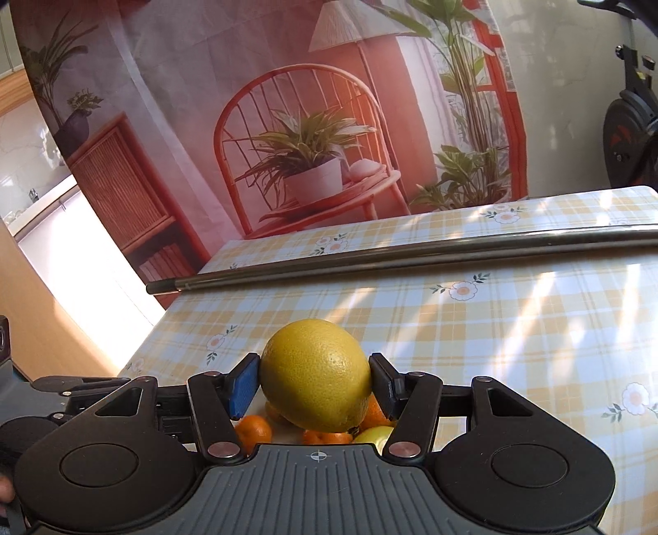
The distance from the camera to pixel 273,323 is 39 centimetres.
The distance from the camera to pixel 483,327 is 26 centimetres.
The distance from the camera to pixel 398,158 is 72 centimetres.
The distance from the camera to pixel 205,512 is 4 centimetres.
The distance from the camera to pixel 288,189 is 70 centimetres.
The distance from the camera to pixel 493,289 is 29 centimetres.
